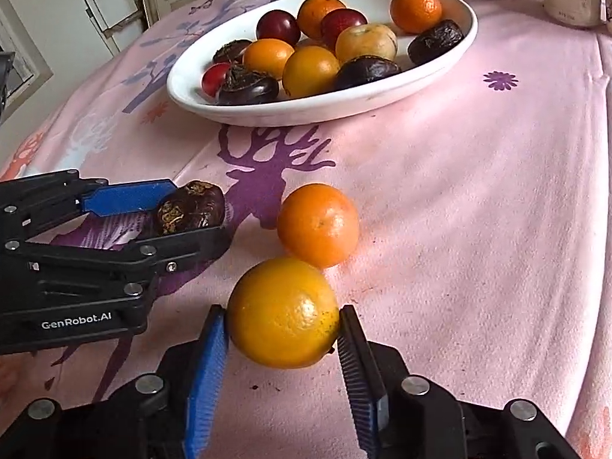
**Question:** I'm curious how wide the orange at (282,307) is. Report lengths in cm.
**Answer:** around 3.4cm

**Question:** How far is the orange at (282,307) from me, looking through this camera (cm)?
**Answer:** around 10.3cm

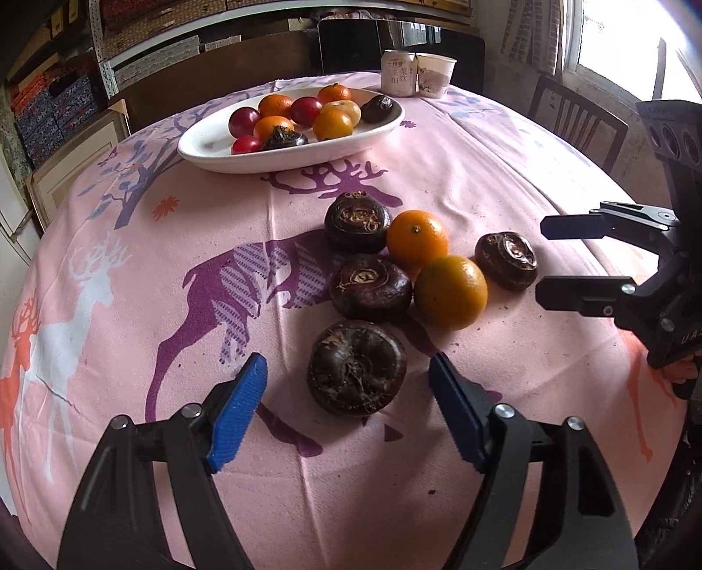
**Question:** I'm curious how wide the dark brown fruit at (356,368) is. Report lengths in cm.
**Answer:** around 3.8cm

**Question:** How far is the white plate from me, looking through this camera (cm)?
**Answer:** around 26.1cm

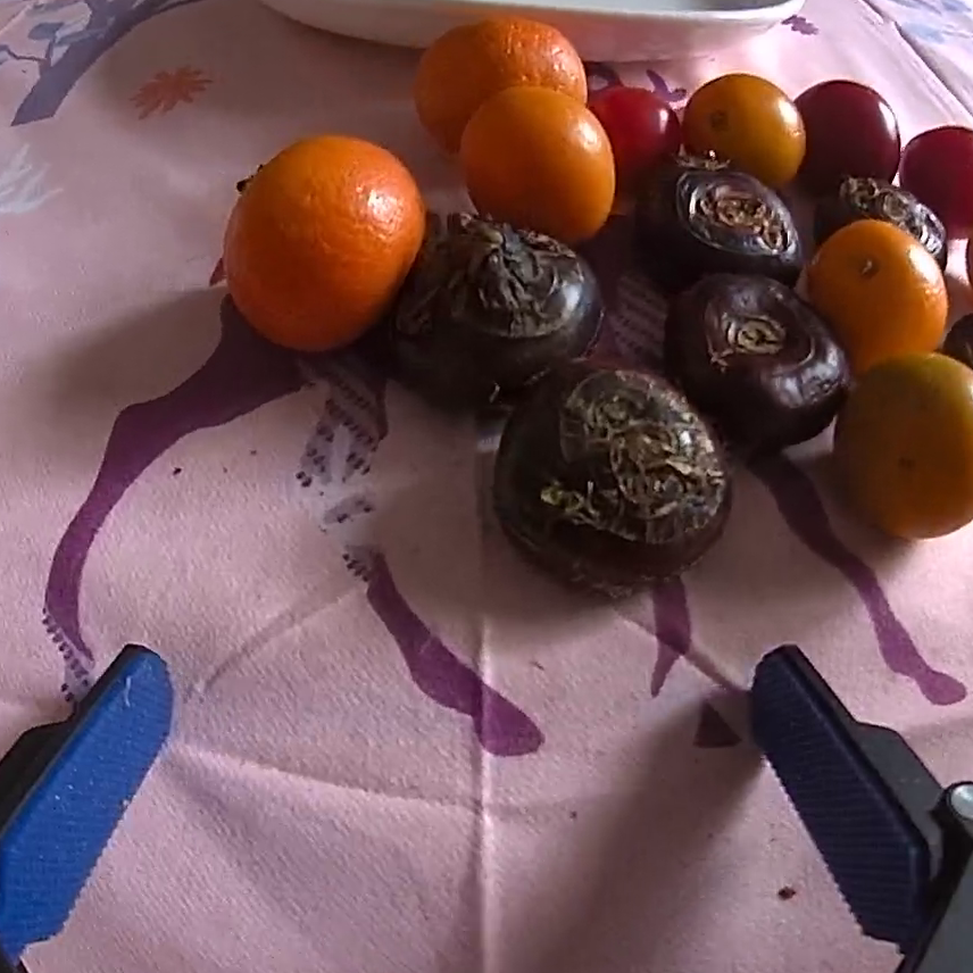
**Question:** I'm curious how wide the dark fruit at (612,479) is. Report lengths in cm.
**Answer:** around 3.9cm

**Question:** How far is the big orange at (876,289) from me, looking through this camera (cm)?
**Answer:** around 12.7cm

